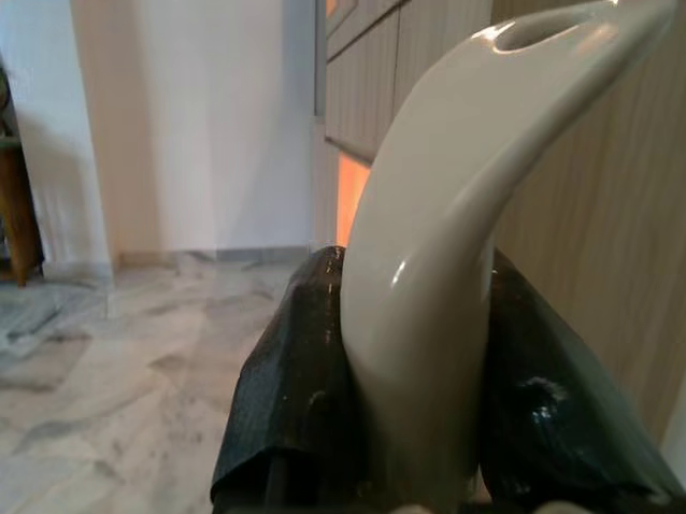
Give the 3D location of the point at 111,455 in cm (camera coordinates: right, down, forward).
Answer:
(-57.1, 48.9, 106.8)

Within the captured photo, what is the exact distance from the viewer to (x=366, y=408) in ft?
0.203

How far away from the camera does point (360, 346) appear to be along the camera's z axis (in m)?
0.061

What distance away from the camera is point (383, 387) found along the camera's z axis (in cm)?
6.0

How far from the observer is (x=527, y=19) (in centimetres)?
6.8

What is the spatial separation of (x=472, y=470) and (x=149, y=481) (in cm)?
115.0

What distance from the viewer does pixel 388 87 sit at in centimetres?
89.9

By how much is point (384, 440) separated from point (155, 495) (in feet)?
3.644

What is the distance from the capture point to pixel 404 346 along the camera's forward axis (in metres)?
0.057

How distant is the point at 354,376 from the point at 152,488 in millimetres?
1128

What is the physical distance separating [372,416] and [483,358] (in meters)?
0.018

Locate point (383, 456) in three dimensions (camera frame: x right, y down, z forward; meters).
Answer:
(0.006, 0.029, 0.062)

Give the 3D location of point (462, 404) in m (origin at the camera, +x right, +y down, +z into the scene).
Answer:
(0.017, 0.021, 0.061)

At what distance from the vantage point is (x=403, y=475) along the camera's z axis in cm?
6.2

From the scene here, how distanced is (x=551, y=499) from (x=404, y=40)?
86.9cm

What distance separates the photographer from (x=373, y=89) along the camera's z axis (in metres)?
1.017

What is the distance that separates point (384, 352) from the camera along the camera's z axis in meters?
0.059
